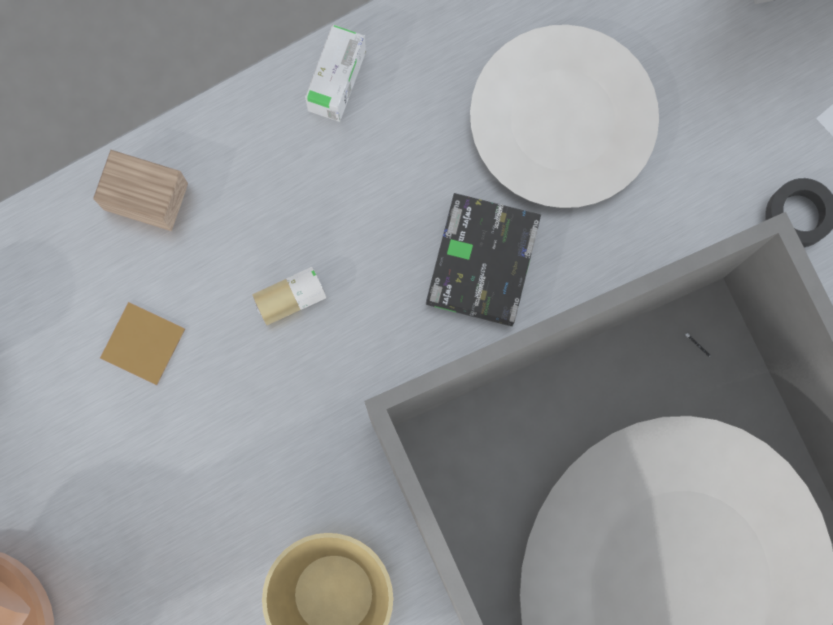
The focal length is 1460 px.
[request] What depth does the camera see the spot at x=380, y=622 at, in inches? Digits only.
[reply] 39.4
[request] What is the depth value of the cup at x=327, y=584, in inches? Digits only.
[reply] 42.2
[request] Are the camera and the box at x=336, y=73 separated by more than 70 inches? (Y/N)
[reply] N.
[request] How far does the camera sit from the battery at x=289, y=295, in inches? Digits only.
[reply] 42.6
